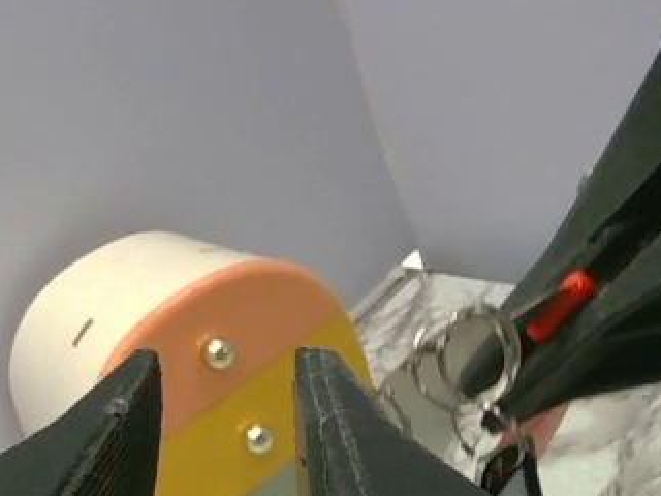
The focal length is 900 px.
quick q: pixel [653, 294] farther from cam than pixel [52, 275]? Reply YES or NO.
NO.
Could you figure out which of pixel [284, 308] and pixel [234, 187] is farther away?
Pixel [234, 187].
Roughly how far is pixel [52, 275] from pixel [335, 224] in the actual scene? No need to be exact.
About 0.34 m.
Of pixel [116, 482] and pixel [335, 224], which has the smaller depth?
Pixel [116, 482].
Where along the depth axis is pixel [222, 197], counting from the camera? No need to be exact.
About 0.85 m.
